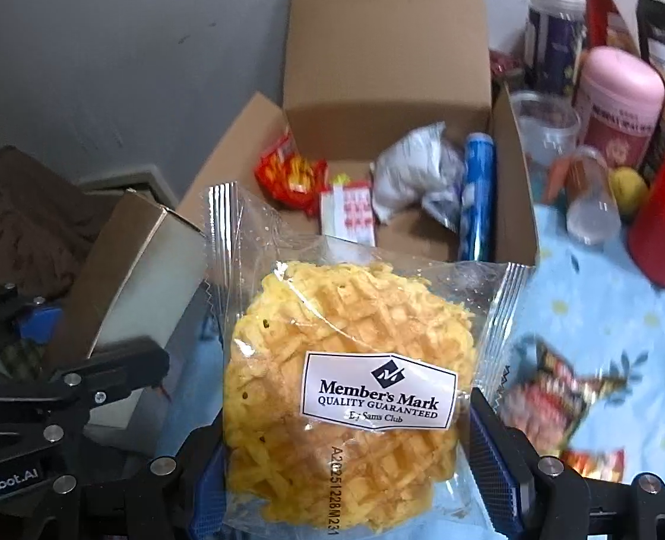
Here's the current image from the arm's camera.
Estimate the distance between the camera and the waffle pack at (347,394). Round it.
3 inches
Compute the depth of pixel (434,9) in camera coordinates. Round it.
12 inches
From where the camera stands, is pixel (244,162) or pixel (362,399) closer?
pixel (362,399)
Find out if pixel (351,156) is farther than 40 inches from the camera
no
